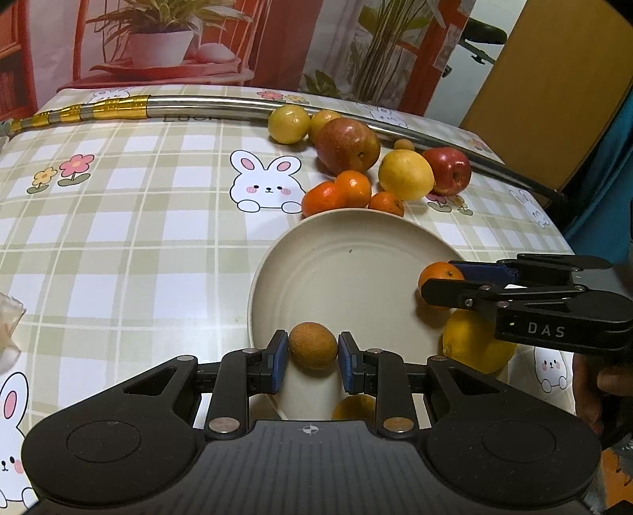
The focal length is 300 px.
Is the large yellow citrus near column 473, row 343 set back farther from the camera than the cream plate near column 348, row 258?
No.
What's the z-distance of the spot at pixel column 239, row 44 from the camera (meters)? Leave out the unit.
0.459
Need depth of the small brown round fruit near column 313, row 346 from the camera. Measure in meters. Leave out the unit.
0.140
is the spot at pixel column 224, row 36 further away than 0.2 meters from cam
Yes.
what is distance of the checked bunny tablecloth near column 119, row 238 to the camera
Measure in meters. Leave out the unit.
0.180
depth of the spot at pixel column 165, row 138
Measure in meters. Leave out the unit.
0.260
